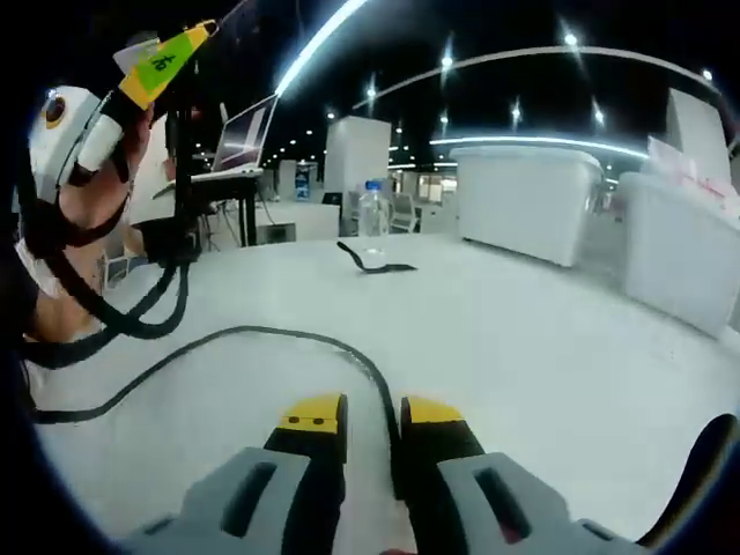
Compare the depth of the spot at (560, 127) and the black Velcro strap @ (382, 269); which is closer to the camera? black Velcro strap @ (382, 269)
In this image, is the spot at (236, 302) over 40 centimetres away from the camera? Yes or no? no
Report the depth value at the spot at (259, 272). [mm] 336
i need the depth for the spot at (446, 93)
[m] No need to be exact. 3.06
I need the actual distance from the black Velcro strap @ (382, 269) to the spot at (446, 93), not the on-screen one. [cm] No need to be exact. 418
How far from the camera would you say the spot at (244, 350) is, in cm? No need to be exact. 16
